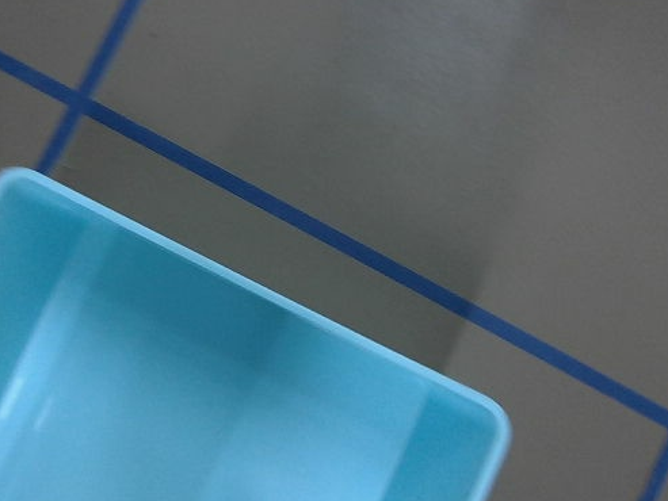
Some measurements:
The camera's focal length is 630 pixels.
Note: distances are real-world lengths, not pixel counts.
The segment joining the spot at pixel (328, 76) and the spot at pixel (445, 257) has a length of 13.2 cm.
The spot at pixel (392, 327) lies at roughly 38.0 cm from the camera.
Measured from the camera, the spot at pixel (352, 145) is 38.3 cm away.
A straight line from the spot at pixel (302, 107) to the spot at pixel (488, 184) would be 12.3 cm long.
The spot at pixel (488, 184) sits 38.8 cm from the camera.
Looking through the camera, the spot at pixel (137, 446) is about 36.3 cm away.
